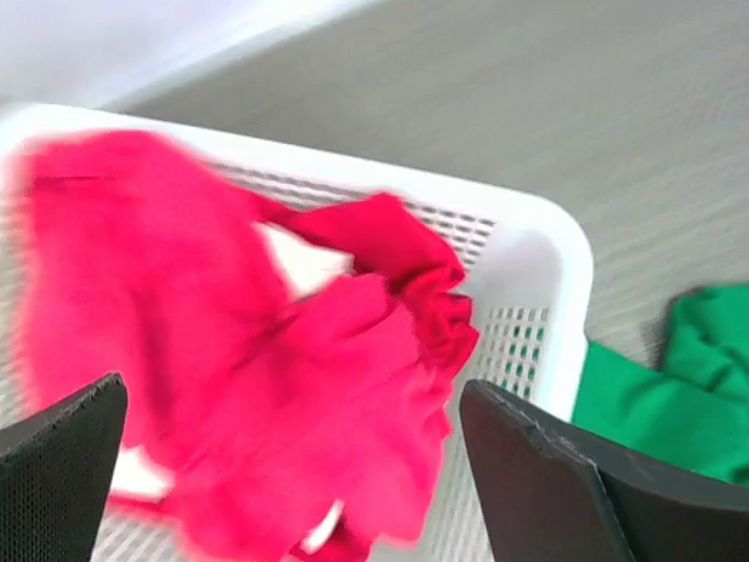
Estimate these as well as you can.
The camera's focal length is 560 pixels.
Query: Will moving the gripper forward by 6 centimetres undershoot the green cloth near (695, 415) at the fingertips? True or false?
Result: True
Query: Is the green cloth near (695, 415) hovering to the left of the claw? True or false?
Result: False
